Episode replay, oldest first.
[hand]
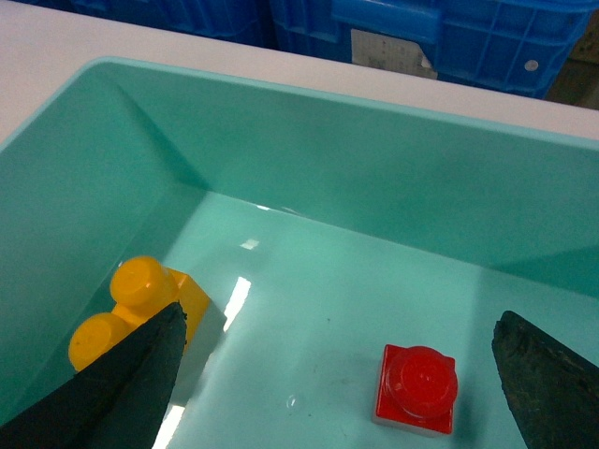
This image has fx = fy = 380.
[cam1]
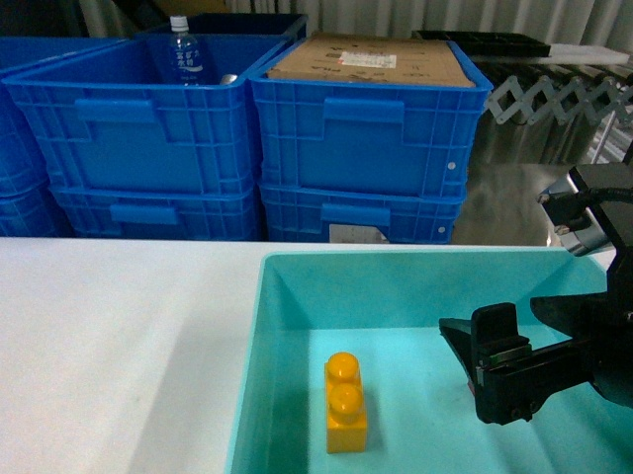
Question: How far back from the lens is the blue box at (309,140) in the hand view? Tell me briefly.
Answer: 7.6 inches.

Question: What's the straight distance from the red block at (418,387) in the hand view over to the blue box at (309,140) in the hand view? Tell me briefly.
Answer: They're about 4.9 inches apart.

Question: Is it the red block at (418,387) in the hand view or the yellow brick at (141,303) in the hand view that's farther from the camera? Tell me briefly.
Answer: The yellow brick lies farther out.

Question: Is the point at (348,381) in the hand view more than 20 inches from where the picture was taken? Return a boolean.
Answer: False

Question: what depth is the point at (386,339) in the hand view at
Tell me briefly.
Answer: Somewhere near 8.3 inches.

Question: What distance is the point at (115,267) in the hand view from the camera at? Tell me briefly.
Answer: Its depth is about 10.0 inches.

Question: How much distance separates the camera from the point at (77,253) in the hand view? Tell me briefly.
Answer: I'd estimate 8.9 inches.

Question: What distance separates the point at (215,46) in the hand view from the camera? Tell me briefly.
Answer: 14.9 inches, roughly.

